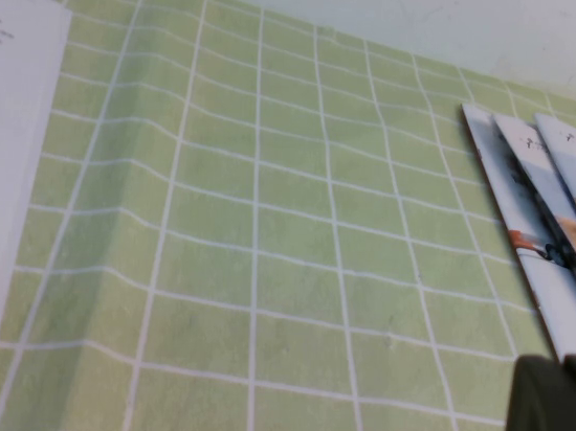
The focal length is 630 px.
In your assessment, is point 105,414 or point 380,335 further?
point 380,335

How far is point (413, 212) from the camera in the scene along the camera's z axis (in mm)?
405

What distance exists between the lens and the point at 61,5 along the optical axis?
0.44m

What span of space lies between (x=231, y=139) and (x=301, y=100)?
86 mm

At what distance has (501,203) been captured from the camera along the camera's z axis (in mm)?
444

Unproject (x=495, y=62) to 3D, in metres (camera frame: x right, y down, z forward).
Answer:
(0.198, -0.146, 0.608)

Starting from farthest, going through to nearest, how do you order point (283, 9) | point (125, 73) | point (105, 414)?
point (283, 9)
point (125, 73)
point (105, 414)

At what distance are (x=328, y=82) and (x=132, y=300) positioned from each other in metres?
0.28

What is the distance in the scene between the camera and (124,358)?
0.844 feet

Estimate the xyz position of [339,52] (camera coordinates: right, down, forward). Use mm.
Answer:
(44, -137, 538)

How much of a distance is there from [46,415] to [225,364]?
0.07 meters

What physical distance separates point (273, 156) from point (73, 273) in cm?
15.7

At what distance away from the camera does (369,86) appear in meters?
0.51

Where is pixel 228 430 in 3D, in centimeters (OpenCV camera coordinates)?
(-2.3, 8.5, 25.0)

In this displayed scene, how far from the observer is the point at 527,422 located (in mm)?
102

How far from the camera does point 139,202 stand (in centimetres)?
32.4

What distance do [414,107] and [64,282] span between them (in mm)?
331

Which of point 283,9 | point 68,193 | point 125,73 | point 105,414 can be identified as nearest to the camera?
point 105,414

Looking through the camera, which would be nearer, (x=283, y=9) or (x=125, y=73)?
(x=125, y=73)

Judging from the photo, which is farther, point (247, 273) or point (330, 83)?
point (330, 83)

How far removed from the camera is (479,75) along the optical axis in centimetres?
60.8

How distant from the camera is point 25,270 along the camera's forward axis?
0.895 ft

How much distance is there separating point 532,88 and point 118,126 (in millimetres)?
441
